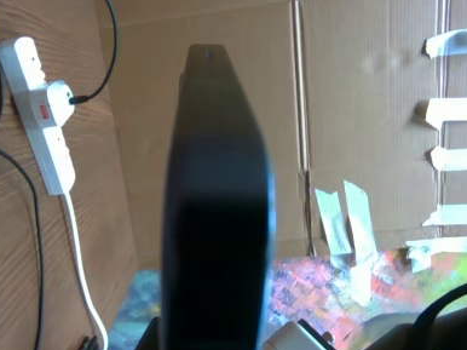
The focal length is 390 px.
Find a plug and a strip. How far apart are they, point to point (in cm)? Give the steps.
Plug: pixel (41, 98), depth ~ 46.6 cm
Strip: pixel (448, 108), depth ~ 88.4 cm
Difference across the image ~ 77.6 cm
Depth difference = 88.4 - 46.6 = 41.8 cm
Straight-line distance = sqrt(difference across the image**2 + depth difference**2) = sqrt(77.6**2 + 41.8**2) = 88.1 cm
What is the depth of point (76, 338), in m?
0.591
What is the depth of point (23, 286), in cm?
45.9
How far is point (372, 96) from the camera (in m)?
0.892
